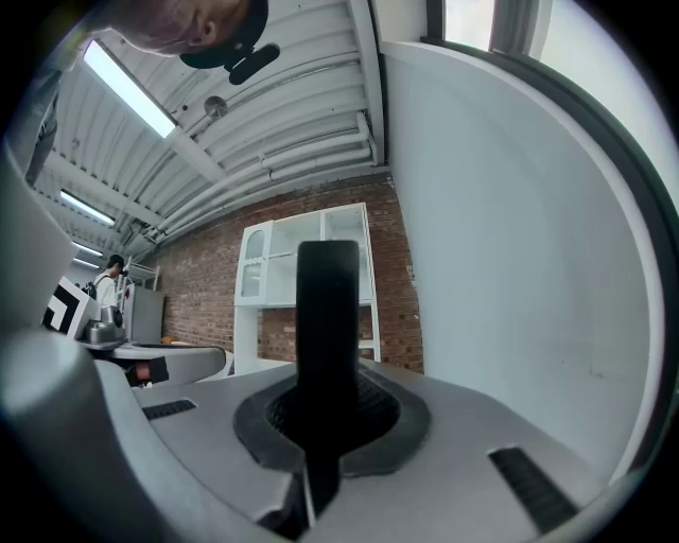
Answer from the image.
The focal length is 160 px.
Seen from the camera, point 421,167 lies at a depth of 66 cm.
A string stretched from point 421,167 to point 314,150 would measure 88 cm.
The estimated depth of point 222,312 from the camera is 136 cm.
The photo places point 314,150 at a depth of 110 cm.
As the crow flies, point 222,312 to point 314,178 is 163 cm.
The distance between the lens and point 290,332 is 118 cm.
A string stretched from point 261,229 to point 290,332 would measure 82 cm.
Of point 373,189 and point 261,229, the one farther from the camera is point 373,189.
